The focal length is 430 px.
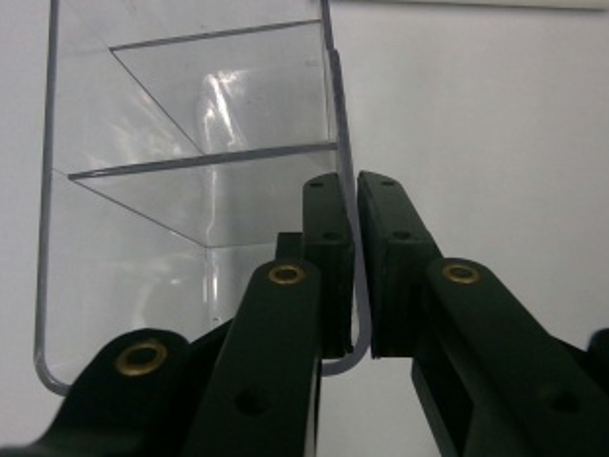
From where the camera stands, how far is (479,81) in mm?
204

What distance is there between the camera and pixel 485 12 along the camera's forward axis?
8.34 inches

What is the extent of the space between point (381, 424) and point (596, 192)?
0.465 feet

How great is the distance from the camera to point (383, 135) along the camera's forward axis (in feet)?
0.670

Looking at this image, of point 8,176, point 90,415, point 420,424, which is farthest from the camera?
point 8,176

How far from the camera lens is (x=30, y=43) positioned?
23.7 cm

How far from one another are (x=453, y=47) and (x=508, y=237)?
9.9cm

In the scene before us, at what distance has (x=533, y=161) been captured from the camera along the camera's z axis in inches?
7.62

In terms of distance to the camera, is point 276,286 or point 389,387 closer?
point 276,286

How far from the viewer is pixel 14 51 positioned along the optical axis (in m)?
0.237

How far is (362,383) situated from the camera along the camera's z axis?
183 mm

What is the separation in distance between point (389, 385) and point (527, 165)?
0.119 metres

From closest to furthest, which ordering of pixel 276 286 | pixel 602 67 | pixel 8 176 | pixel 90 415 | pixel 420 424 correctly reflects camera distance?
pixel 90 415
pixel 276 286
pixel 420 424
pixel 602 67
pixel 8 176

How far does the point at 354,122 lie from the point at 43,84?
0.168 m

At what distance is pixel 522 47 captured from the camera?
0.674 ft

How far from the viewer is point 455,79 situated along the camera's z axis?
20.6 cm

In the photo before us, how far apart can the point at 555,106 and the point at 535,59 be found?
2.6 centimetres

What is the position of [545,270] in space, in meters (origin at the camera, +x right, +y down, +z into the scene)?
(0.107, 0.019, 0.183)

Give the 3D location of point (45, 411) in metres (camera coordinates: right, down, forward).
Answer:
(-0.118, 0.083, 0.196)

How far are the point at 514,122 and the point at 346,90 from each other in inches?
3.24

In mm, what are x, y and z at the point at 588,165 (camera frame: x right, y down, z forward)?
(131, -29, 190)

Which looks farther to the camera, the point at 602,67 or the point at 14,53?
the point at 14,53
